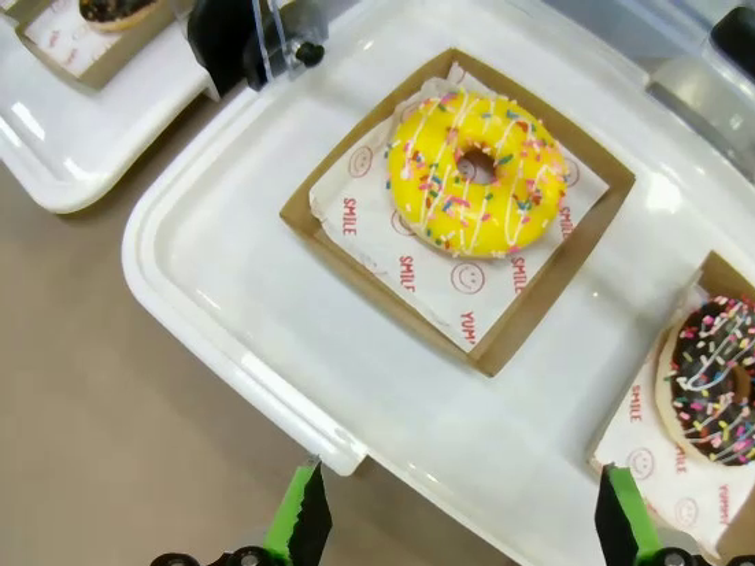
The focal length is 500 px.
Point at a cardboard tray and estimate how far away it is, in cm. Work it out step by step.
Position in the image: (530, 304)
Endpoints: (356, 125), (567, 283)
Size in the image = √((567 - 356)² + (283 - 125)²) = 264 px
Actual size ≈ 13.5 cm
Distance from the camera = focal length × actual size / size in the image = 500 × 13.5 / 264 = 25.6 cm
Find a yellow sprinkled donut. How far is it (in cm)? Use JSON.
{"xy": [467, 218], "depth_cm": 23.3}
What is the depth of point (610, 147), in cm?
28.6
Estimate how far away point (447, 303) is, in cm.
25.7
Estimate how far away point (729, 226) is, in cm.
29.1
